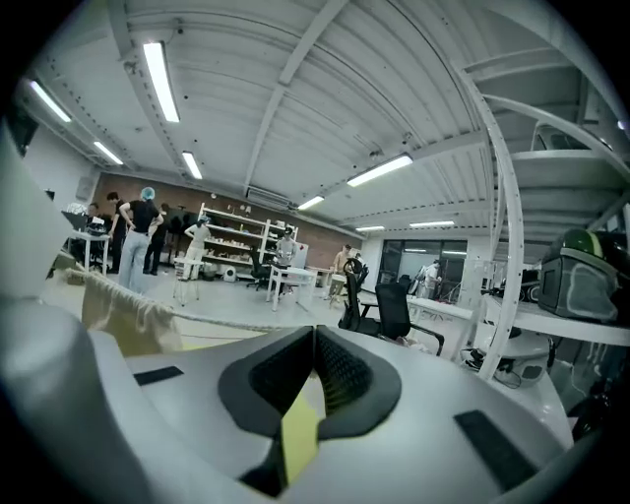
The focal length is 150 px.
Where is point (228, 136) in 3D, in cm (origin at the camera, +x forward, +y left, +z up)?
(200.5, 153.6, 209.6)

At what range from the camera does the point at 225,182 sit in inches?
151.37

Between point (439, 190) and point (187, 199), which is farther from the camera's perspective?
point (187, 199)

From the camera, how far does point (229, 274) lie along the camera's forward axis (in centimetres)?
382.6

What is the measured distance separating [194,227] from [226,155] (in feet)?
6.14

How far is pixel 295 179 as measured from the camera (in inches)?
135.32

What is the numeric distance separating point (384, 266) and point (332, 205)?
2853 millimetres

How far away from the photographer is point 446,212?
280.7 centimetres

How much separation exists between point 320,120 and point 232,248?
4.08 metres

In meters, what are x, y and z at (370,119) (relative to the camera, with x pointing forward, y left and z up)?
(1.422, -0.684, 1.689)

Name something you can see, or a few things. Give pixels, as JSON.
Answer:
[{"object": "string", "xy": [230, 323]}, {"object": "bag", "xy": [120, 313]}]

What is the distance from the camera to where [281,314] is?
2.51 meters

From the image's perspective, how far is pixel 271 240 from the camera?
4.62 metres

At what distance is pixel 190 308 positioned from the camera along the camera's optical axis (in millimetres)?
1768

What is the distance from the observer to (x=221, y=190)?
416.4 centimetres

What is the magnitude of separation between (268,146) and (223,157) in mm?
1299

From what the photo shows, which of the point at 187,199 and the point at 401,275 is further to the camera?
the point at 401,275

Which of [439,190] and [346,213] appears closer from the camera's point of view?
[439,190]
